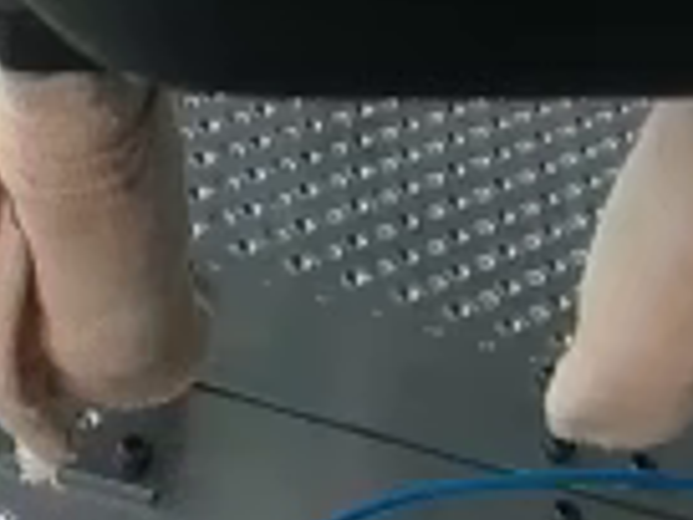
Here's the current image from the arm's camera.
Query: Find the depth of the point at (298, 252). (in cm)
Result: 54.0 centimeters
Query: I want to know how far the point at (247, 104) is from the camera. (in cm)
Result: 59.0 centimeters
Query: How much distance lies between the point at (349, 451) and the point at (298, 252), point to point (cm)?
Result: 8.7 centimeters
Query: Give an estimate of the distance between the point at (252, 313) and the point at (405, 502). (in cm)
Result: 8.3 centimeters
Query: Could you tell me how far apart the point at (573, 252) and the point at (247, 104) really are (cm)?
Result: 13.8 centimeters
